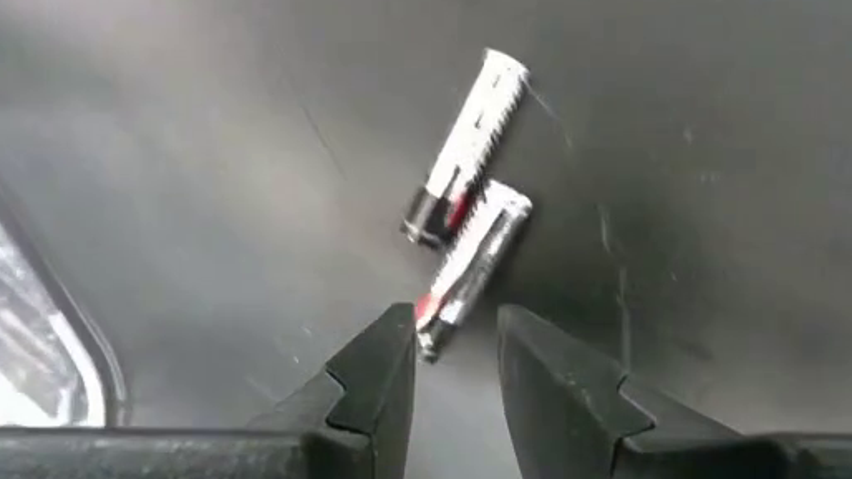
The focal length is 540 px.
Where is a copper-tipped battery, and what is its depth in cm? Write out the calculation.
Location: (440, 208)
Edges: (421, 244), (513, 58)
Size in the image = sqrt((513 - 421)**2 + (244 - 58)**2) = 208 px
Real size ~ 4.5 cm
Distance = focal length * real size / size in the image = 540 * 4.5 / 208 = 11.7 cm
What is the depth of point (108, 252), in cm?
16.2
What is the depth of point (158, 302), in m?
0.157
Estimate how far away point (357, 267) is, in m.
0.136
